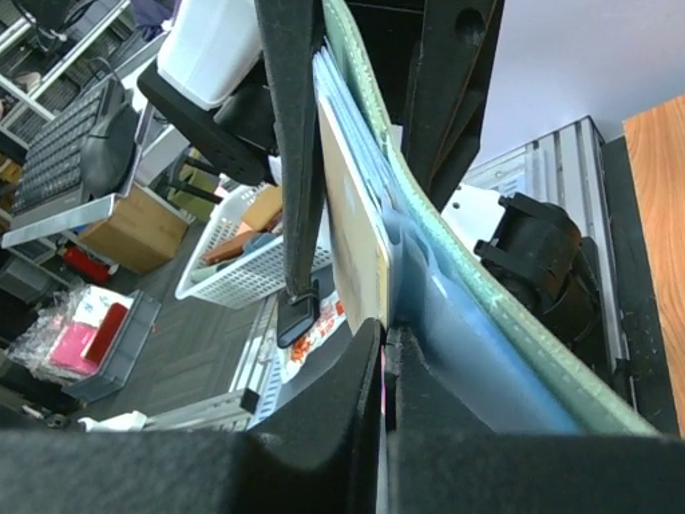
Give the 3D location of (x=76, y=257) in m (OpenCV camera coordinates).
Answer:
(-1.948, 0.005, 4.527)

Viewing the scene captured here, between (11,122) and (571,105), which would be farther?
(11,122)

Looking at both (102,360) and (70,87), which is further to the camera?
(70,87)

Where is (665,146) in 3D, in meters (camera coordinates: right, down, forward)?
(0.349, -0.120, 0.582)

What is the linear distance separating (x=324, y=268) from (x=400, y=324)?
0.773 meters

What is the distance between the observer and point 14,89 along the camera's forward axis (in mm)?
3955

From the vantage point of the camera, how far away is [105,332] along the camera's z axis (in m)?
3.575

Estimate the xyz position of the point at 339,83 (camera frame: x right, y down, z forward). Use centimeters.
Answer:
(0.0, -4.3, 14.6)

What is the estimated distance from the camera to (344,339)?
761 millimetres

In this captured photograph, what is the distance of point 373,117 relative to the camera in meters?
0.136

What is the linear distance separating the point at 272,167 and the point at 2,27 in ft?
14.328

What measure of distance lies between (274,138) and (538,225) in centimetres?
22.6

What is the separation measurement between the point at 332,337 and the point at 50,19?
51.4 cm

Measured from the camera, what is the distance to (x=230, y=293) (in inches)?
38.15

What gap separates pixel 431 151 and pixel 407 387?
8.6cm

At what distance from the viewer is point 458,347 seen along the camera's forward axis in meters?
0.110

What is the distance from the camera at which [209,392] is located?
2.680m

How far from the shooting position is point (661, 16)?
585 millimetres

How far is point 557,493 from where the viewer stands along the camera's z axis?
1.20 inches

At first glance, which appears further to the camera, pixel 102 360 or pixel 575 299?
pixel 102 360

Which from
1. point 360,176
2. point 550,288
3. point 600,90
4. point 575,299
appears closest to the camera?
point 360,176

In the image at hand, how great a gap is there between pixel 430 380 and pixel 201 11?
329 mm

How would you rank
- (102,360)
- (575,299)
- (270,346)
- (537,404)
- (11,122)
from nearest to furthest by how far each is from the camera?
1. (537,404)
2. (575,299)
3. (270,346)
4. (102,360)
5. (11,122)
